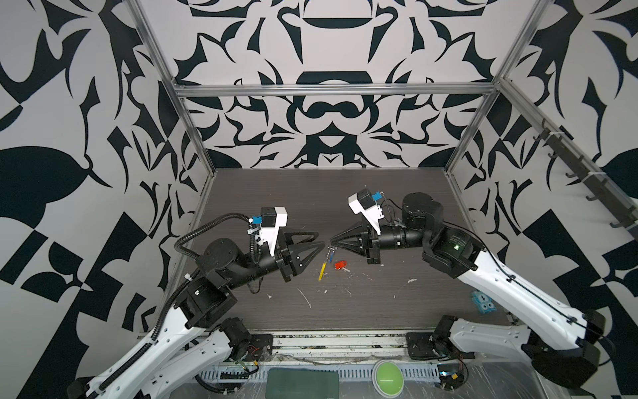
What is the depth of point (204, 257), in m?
0.428
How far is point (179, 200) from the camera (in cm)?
100.9
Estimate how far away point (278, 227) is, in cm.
47.3
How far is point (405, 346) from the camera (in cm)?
76.6
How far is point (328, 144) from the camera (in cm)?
117.6
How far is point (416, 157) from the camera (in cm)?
122.3
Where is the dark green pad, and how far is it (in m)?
(279, 380), 0.689 m
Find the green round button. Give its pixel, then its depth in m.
(386, 374), 0.692 m
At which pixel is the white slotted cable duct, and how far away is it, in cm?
(212, 373), 71.7 cm
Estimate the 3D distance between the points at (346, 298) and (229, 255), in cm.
55.1
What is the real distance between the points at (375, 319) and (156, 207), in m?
0.829
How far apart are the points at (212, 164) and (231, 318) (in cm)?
79.6
